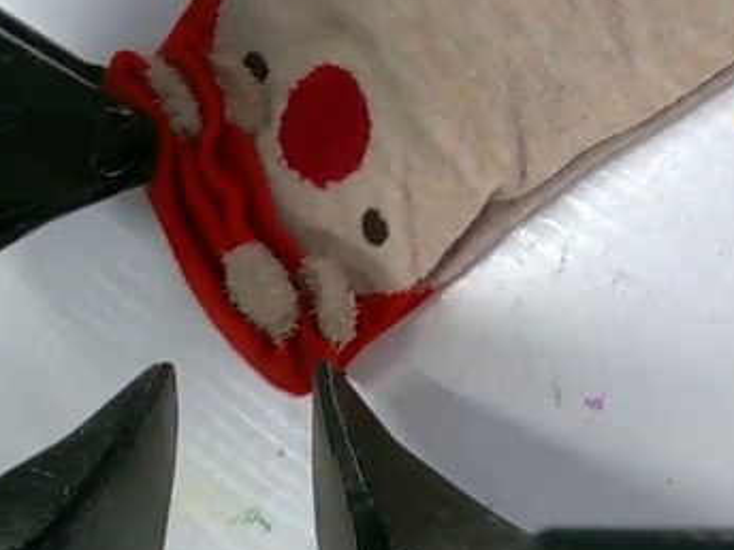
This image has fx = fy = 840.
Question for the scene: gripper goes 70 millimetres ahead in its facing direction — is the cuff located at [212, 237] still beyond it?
No
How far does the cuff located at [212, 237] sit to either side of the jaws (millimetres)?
7 millimetres to the left
